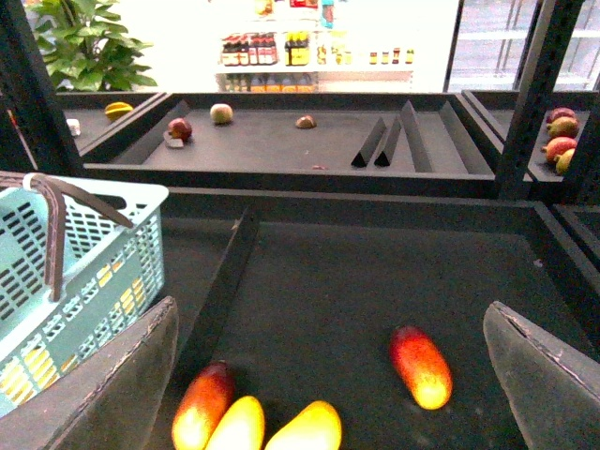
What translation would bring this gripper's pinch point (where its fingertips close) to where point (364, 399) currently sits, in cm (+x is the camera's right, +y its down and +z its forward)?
(7.8, 20.6, 39.8)

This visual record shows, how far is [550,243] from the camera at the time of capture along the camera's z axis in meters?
0.700

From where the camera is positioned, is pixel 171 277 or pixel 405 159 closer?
pixel 171 277

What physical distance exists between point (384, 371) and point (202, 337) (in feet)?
0.898

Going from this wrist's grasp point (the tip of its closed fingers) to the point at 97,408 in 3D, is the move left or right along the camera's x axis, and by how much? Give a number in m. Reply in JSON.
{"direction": "left", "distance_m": 0.044}

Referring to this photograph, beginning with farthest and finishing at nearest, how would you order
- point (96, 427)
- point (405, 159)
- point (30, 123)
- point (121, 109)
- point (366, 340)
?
point (121, 109)
point (405, 159)
point (30, 123)
point (366, 340)
point (96, 427)

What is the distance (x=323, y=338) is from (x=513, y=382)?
521mm

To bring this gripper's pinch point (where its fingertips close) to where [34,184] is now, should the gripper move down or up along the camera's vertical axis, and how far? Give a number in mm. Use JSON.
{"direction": "up", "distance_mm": 69}

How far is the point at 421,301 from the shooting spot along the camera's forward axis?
65.1cm

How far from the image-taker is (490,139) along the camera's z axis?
1.054 meters

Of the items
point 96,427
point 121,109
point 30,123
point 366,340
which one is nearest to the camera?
point 96,427

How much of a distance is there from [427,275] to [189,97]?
1.319 metres

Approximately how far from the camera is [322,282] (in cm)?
70.2

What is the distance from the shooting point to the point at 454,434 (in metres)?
0.458

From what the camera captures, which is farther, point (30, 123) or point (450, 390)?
point (30, 123)

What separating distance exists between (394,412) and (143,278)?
1.384ft

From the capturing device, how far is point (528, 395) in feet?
0.273

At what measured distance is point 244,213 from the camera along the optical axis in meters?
0.830

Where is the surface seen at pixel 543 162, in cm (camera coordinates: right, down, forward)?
(71.1, -19.7, 108.4)

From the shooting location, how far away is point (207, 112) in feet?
5.104

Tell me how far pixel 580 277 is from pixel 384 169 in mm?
569

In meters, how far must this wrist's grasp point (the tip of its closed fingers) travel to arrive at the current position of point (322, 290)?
0.592

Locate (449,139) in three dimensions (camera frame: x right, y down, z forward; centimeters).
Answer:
(50.0, -30.4, 124.8)

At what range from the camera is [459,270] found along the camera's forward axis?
0.719 metres

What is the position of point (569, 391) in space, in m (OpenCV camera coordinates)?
(0.052, 0.032, 0.072)

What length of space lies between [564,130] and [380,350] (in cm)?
107.1

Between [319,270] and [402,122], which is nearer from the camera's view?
[319,270]
